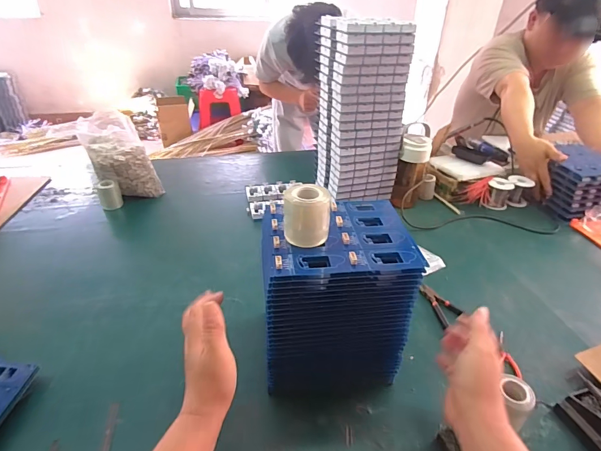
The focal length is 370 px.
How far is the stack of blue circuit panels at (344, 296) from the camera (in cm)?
55.0
